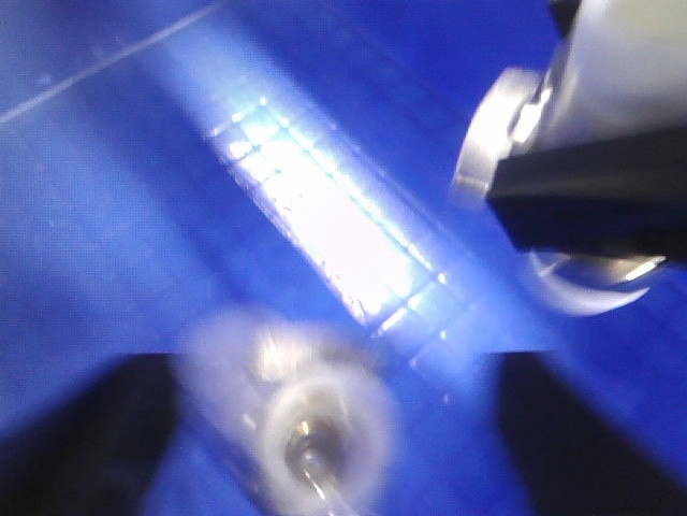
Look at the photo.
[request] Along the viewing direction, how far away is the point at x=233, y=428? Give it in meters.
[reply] Along the camera's viewing axis, the point at x=233, y=428 is 0.253 meters out.
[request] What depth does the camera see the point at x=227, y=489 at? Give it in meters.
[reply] The camera sees the point at x=227, y=489 at a depth of 0.258 meters.
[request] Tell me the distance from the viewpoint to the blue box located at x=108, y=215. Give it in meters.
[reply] In this image, the depth of the blue box located at x=108, y=215 is roughly 0.298 meters.
